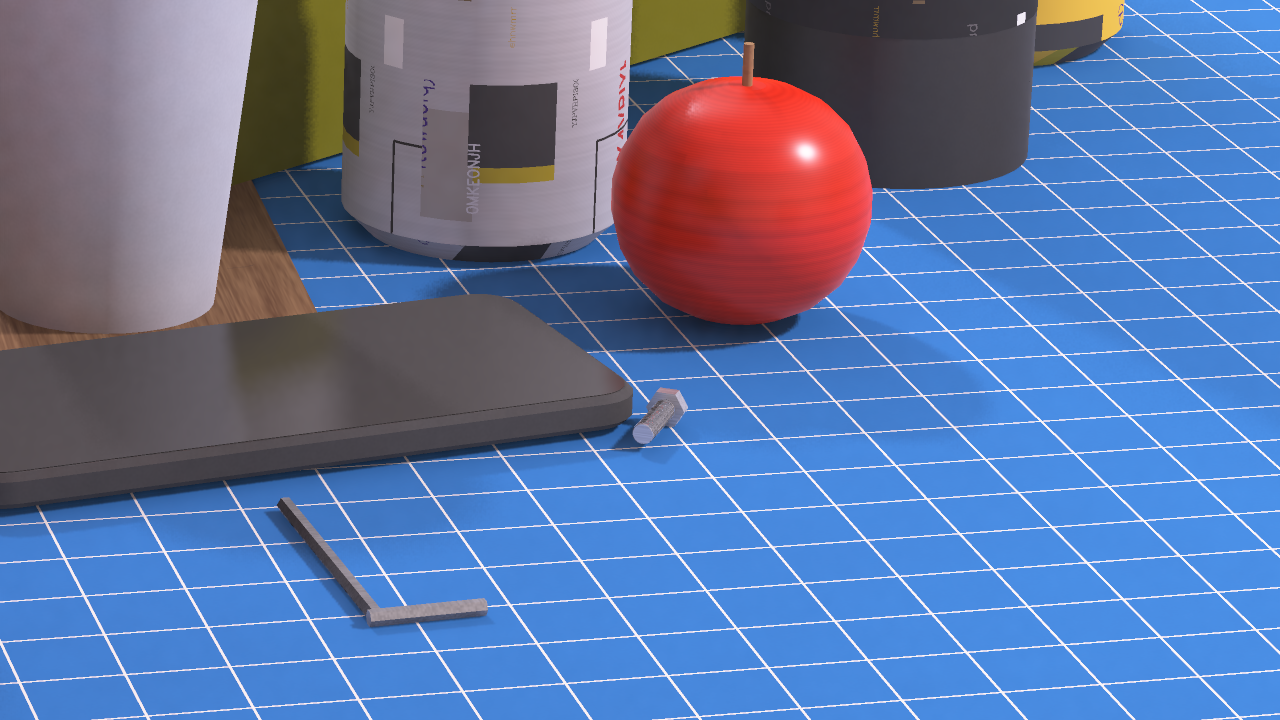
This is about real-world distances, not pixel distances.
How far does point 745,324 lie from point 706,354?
19 millimetres

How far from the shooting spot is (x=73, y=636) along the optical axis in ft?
3.62

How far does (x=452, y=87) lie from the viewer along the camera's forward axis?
1317 mm

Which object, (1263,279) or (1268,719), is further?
(1263,279)

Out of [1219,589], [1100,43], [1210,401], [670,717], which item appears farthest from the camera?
[1100,43]

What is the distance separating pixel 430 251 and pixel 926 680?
0.28 m

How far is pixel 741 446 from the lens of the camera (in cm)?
122.2

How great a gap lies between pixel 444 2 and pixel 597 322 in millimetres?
86

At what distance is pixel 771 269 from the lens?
1.27m

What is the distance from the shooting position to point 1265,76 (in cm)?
151.8

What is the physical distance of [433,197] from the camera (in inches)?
52.28

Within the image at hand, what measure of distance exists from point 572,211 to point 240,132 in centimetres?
9.8

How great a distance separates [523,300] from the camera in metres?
1.31

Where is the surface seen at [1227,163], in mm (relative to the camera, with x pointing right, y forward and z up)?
(154, 1440, 52)

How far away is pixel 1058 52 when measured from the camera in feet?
4.97

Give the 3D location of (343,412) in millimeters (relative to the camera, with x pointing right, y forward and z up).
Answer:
(-65, 1204, -12)

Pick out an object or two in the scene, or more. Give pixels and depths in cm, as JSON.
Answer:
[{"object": "hex key", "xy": [362, 595], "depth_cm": 112.1}]

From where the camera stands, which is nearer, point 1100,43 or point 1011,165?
point 1011,165
